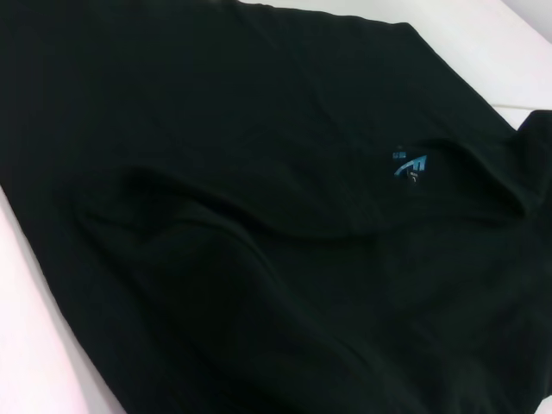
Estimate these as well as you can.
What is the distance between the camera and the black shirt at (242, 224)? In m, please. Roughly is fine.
Around 0.30 meters

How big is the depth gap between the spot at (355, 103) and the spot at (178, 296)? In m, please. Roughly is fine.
Around 0.23 meters

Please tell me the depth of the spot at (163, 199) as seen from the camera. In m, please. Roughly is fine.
Around 0.28 meters

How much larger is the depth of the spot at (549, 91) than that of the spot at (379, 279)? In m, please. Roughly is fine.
Around 0.42 meters

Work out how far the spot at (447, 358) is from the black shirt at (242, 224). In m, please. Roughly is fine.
Around 0.14 meters

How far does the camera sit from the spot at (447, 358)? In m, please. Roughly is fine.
Around 0.29 meters

